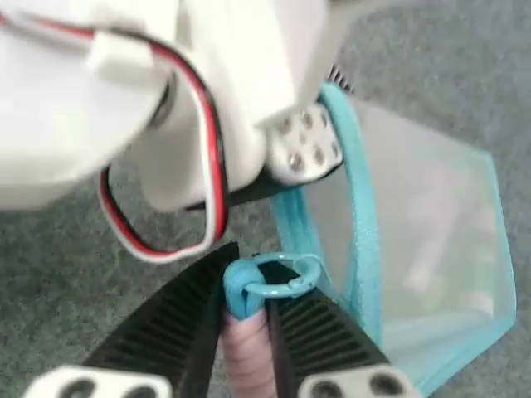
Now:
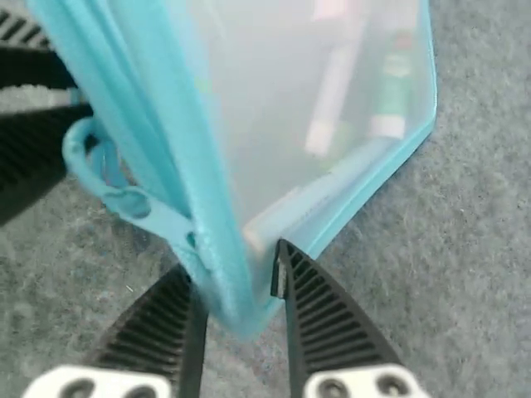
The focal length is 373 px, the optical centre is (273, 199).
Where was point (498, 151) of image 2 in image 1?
out of view
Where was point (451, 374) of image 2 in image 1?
out of view
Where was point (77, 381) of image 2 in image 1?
on the gripper
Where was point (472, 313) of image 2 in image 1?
out of view
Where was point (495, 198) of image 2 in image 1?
out of view
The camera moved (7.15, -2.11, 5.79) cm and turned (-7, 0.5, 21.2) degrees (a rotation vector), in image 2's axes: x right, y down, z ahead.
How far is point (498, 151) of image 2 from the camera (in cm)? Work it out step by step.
Match in image 1: out of view, so can't triangulate
Depth by eye ≈ 25.4 cm
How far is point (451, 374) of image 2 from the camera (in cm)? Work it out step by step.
Match in image 1: out of view, so can't triangulate
Depth by eye ≈ 21.5 cm
